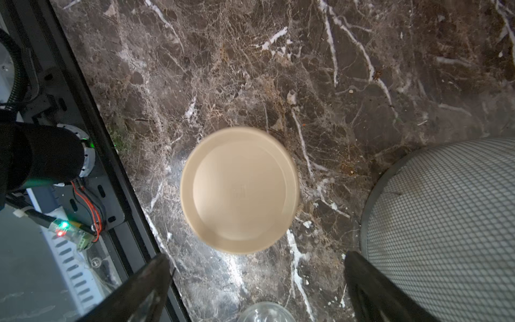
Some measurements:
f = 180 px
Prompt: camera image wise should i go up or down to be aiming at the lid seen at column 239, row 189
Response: In the gripper's camera frame, the direction toward the lid seen at column 239, row 189 is up.

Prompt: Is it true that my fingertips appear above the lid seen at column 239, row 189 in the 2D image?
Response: No.

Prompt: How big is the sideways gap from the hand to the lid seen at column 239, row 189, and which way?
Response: The left/right gap between the gripper fingers and the lid seen at column 239, row 189 measures 0.5 inches to the left.

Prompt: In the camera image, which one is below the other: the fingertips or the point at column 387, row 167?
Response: The fingertips appear below the point at column 387, row 167 in the camera image.

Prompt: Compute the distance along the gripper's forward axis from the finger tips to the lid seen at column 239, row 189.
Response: The gripper's remaining advance to be level with the lid seen at column 239, row 189 is 1.4 inches.

